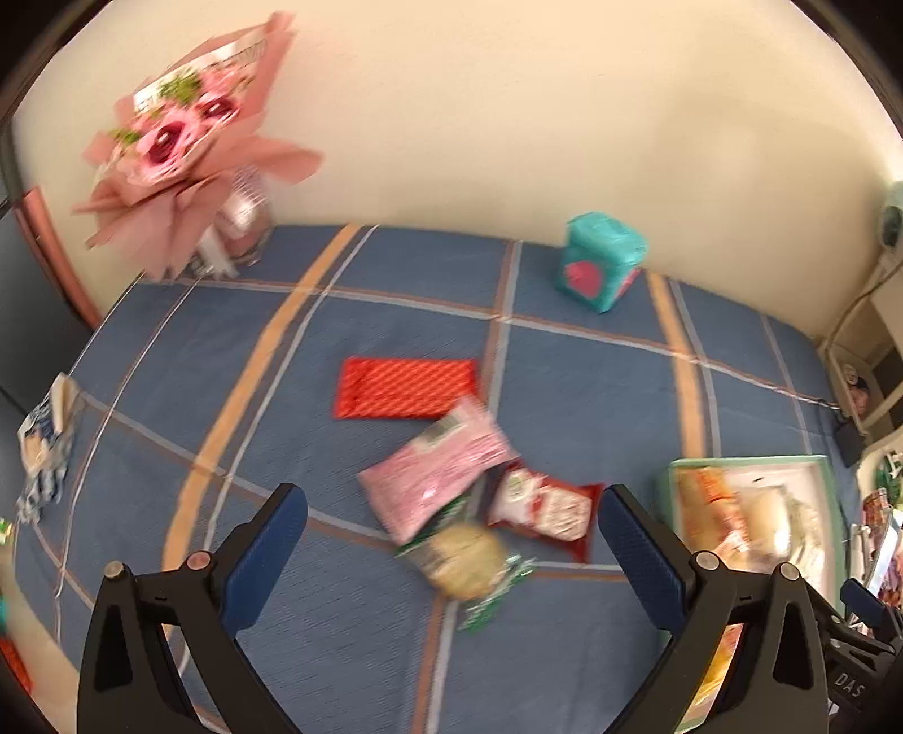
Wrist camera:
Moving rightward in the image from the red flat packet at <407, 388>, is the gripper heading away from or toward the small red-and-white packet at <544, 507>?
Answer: Toward
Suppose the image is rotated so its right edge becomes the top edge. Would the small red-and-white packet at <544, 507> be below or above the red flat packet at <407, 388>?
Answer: Above
